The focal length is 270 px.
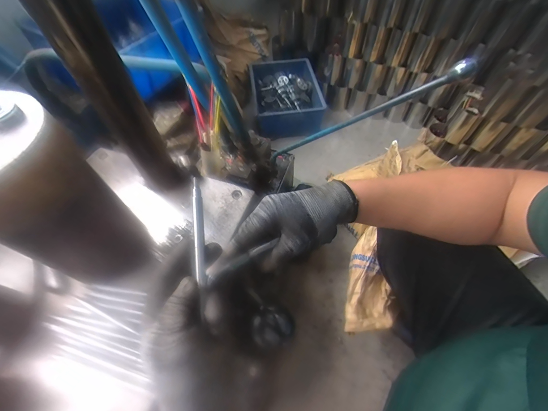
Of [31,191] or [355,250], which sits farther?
[355,250]

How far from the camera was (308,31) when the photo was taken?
1238 millimetres

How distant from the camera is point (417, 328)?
0.528 meters

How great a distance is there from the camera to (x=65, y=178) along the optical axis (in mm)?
296

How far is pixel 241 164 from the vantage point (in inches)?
26.40

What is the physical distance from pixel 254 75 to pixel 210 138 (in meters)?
0.794

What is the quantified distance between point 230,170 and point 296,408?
0.625m

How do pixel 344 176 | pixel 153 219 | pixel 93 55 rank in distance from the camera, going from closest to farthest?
pixel 93 55 < pixel 153 219 < pixel 344 176

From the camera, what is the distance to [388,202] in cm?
34.8

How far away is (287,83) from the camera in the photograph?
4.097 ft

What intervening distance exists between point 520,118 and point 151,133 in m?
1.084

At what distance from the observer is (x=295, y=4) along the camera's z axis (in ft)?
3.933

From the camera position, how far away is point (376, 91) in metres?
1.164

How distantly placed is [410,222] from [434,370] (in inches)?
7.32

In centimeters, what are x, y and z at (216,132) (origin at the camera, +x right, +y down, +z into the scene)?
(-12.6, -15.9, 58.3)

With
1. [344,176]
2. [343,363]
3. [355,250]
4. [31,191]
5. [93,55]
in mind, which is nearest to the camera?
[31,191]

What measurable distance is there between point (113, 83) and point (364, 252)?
59.1 centimetres

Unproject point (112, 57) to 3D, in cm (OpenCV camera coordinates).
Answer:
(-21.1, -19.2, 34.9)

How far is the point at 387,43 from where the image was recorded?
3.297 ft

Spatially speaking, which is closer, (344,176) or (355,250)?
(355,250)

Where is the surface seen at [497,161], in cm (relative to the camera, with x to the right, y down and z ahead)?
(81.2, -16.0, 97.4)

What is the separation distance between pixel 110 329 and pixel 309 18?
1.362 meters

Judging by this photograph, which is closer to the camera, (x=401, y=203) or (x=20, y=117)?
(x=20, y=117)
